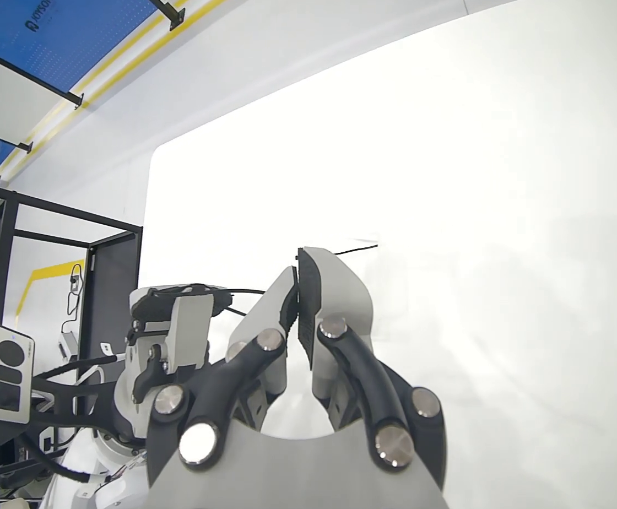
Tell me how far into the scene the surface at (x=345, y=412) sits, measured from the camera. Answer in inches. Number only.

3

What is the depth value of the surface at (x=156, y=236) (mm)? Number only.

502

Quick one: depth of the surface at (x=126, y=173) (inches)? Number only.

71

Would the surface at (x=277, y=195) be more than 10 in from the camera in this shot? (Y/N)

Y

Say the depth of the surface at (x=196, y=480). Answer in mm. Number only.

54

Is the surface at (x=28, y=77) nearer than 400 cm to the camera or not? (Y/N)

Y

